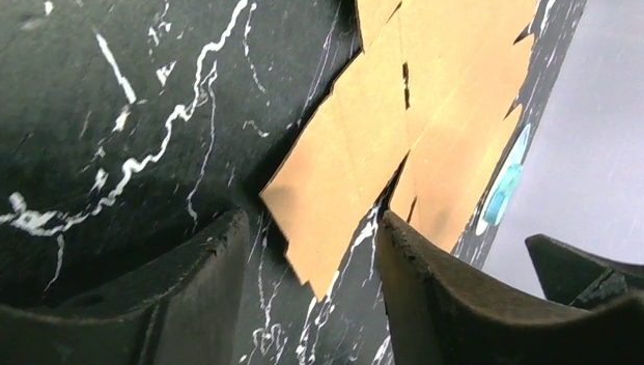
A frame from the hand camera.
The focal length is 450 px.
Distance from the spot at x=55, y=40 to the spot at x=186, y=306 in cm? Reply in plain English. Around 5.6 cm, point to point.
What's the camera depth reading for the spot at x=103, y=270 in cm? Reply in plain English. Somewhere near 11.3 cm.
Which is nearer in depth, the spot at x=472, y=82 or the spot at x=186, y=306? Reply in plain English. The spot at x=186, y=306, I think.
